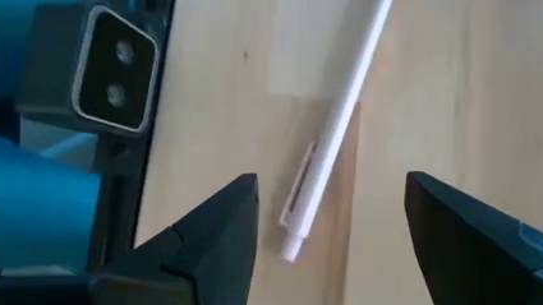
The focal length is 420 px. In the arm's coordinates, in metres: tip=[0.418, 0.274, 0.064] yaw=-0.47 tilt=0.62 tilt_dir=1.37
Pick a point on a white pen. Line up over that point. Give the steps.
White pen: at (304, 200)
Spot straight below the gripper: (353, 200)
Offset right in the picture ≈ -0.021 m
Offset up in the picture ≈ -0.001 m
Picture right, in the arm's axes = (cos(yaw), sin(yaw)) = (cos(-0.47), sin(-0.47)) = (0.892, -0.453)
Picture up, in the arm's axes = (-sin(yaw), cos(yaw)) = (0.453, 0.892)
Move = offset right · picture right + offset up · picture up = -0.021 · (0.892, -0.453) + (-0.001) · (0.453, 0.892) = (-0.019, 0.009) m
Target = tip + move = (0.418, 0.274) + (-0.019, 0.009) = (0.399, 0.283) m
Distance to move = √((-0.019)² + 0.009²) = 0.021 m
Already lined up (within 0.02 m)? 0.021 ≥ 0.02, so no
